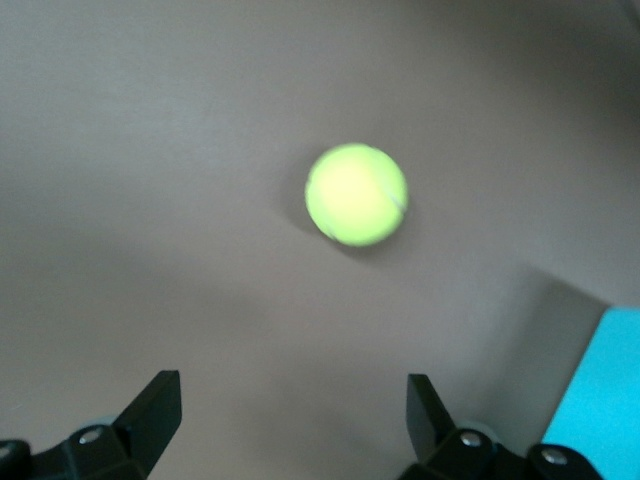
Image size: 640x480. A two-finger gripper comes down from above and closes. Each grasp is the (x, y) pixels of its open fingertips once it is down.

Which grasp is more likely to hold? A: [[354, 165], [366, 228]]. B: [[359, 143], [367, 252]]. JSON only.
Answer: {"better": "B", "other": "too_narrow"}

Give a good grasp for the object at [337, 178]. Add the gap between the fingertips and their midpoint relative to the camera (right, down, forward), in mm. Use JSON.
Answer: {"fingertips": [[305, 158], [403, 236]], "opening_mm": 90, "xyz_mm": [23, -32, 279]}

